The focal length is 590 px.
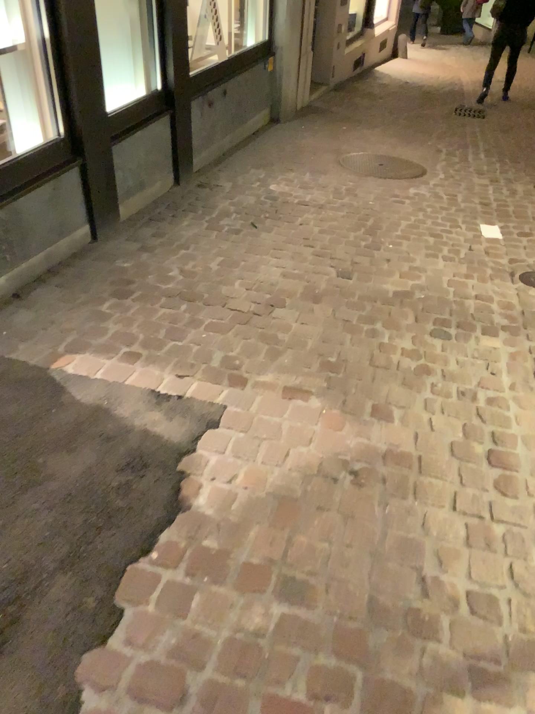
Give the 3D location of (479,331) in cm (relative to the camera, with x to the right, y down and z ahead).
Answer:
(92, -8, 255)

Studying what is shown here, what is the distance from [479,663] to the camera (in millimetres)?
1276

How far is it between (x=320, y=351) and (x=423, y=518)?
86 cm

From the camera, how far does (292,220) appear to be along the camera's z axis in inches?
139

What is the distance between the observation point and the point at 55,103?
106 inches

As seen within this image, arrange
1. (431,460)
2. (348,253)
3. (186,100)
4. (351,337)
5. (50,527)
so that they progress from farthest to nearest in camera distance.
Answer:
(186,100) > (348,253) > (351,337) > (431,460) > (50,527)

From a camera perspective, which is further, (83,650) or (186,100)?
(186,100)

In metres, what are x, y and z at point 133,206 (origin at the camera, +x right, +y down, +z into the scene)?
(-0.78, -0.83, 3.44)

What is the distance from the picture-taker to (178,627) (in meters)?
1.29

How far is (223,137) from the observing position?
15.2 feet

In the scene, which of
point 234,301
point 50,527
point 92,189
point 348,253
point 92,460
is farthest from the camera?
point 348,253

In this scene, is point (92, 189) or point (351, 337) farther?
point (92, 189)

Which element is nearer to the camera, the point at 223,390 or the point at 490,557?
the point at 490,557

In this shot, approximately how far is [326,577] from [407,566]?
21cm

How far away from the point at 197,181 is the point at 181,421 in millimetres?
2561

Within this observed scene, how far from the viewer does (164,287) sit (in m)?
2.68

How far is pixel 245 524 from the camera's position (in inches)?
61.3

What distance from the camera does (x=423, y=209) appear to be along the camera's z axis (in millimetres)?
3887

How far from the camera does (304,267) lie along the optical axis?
2.97 metres

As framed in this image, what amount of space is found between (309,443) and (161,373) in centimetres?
61

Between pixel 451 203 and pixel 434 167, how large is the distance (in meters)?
0.88

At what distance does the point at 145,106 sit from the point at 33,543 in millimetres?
2675

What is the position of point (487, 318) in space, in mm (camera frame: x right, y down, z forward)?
(1004, -142, 2672)
